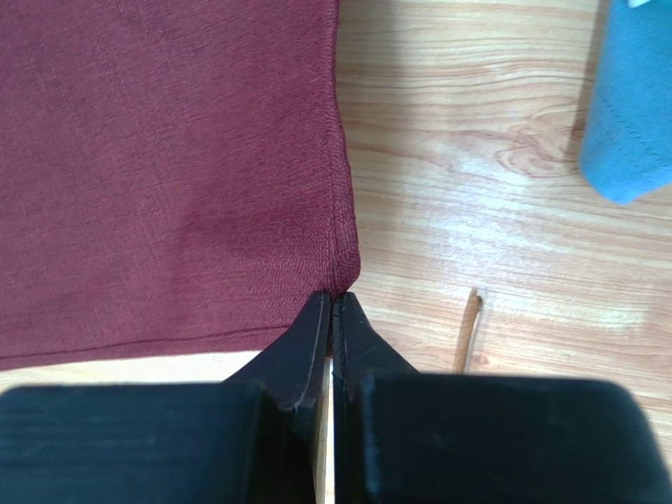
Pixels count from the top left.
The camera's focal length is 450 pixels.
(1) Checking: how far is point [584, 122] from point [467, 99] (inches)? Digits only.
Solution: 1.9
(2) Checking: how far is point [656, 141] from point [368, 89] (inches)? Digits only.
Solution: 4.3
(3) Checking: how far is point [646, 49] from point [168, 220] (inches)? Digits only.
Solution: 8.4
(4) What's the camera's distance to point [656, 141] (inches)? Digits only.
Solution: 6.3
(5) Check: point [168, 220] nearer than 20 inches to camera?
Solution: Yep.
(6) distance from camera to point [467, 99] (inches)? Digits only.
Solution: 7.4
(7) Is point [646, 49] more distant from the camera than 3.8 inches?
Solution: Yep.
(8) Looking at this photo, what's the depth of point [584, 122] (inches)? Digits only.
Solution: 7.3
